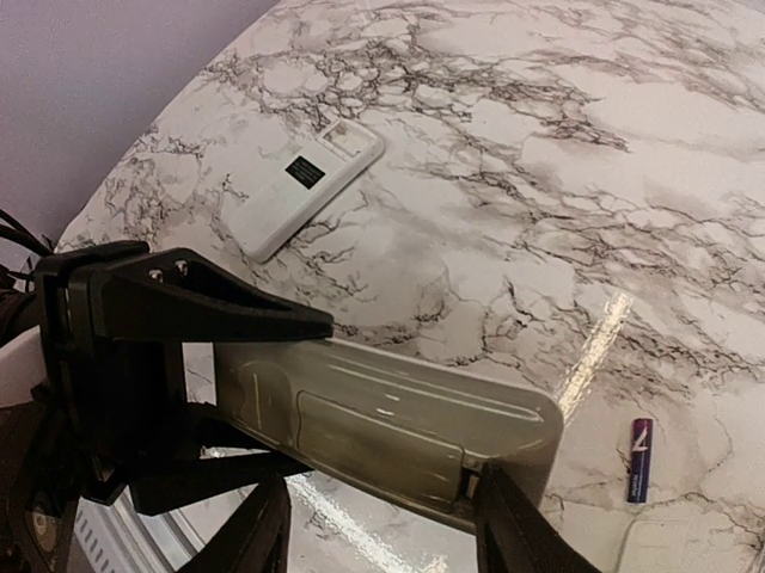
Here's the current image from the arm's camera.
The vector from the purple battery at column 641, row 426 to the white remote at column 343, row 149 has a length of 0.271 m.
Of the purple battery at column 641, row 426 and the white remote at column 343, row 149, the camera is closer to the purple battery.
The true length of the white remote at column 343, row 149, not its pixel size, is 0.132 m.
